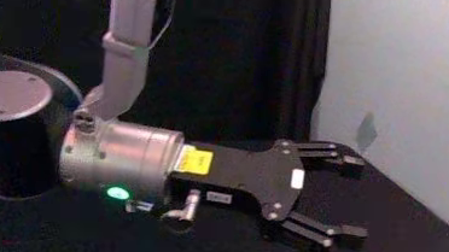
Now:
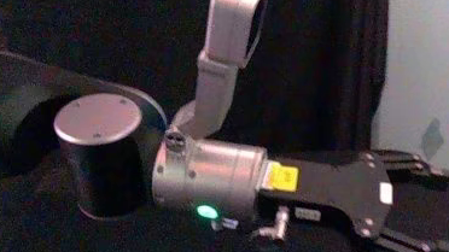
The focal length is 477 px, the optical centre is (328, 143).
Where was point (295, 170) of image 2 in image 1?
[209, 154]
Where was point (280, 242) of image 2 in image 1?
[188, 224]
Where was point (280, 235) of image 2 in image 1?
[189, 217]
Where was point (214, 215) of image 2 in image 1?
[125, 196]
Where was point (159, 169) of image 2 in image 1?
[68, 149]
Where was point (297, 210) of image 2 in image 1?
[209, 193]
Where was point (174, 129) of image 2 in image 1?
[83, 109]
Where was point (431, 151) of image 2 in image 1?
[365, 143]
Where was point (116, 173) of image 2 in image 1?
[22, 151]
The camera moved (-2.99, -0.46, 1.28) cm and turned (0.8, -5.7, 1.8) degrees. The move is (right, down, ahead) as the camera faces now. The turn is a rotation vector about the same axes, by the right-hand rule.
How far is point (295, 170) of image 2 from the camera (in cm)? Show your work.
Same point in image 1: (209, 154)
Lens distortion: small
Corrected for the turn = (209, 154) rotated by (-0.8, 5.7, -1.8) degrees = (259, 163)
Parallax in x = 259 - 295 = -36 px
Pixels from centre = 259 - 328 = -69 px
Depth = (focal length * move right - pixels from centre * move ahead) / parallax = (477 * (-2.99) - (-69) * 1.28) / (-36) = (-1426.23 - (-88.32)) / (-36) = -1337.91 / (-36) = 37.2 cm
